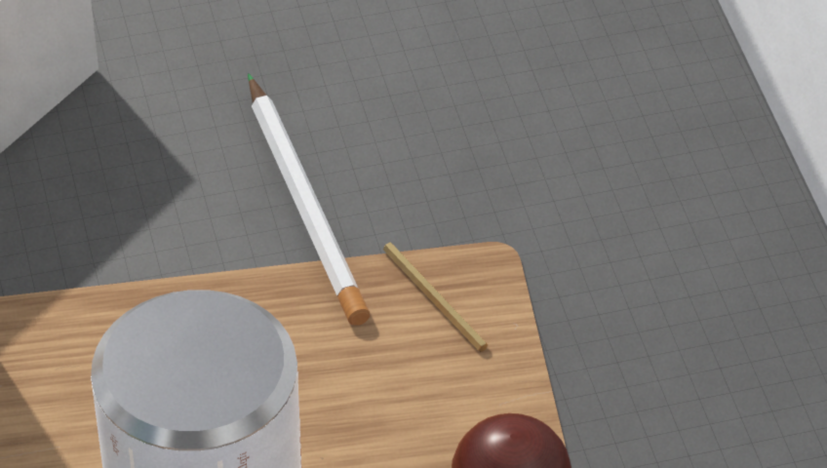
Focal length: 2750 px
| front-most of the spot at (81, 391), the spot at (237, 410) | the spot at (237, 410) |
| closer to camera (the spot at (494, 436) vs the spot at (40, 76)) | the spot at (494, 436) |
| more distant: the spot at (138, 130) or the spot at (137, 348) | the spot at (138, 130) |
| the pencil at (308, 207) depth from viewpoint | 107.9 centimetres |
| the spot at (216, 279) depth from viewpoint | 106.4 centimetres |
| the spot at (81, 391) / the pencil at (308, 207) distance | 12.0 centimetres |
